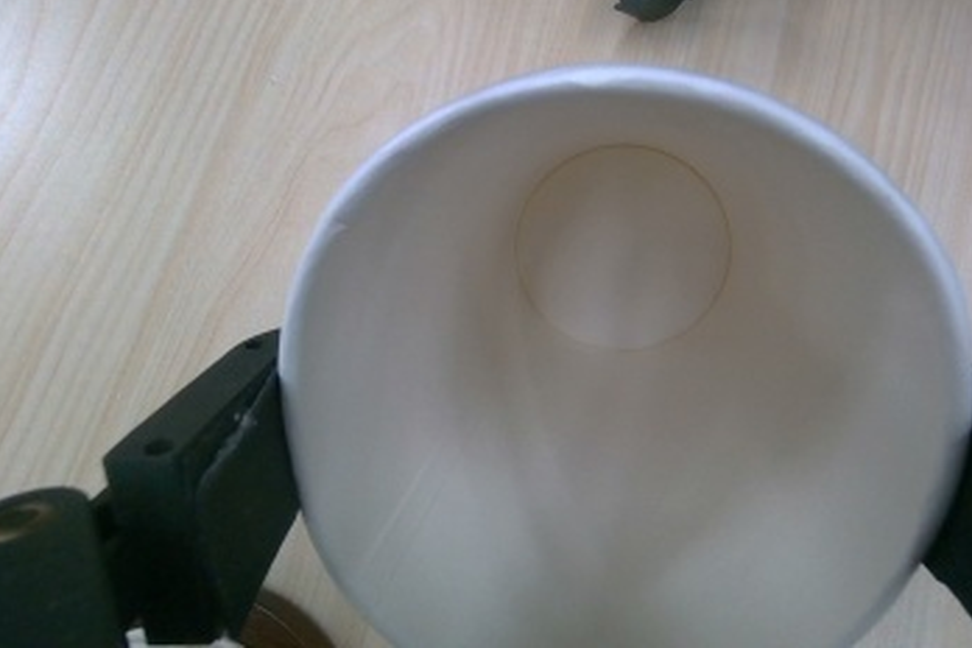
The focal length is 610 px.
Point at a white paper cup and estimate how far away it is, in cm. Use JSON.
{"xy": [629, 344], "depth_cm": 14.4}
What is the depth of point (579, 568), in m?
0.094
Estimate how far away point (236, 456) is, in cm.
6.7
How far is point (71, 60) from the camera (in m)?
0.218
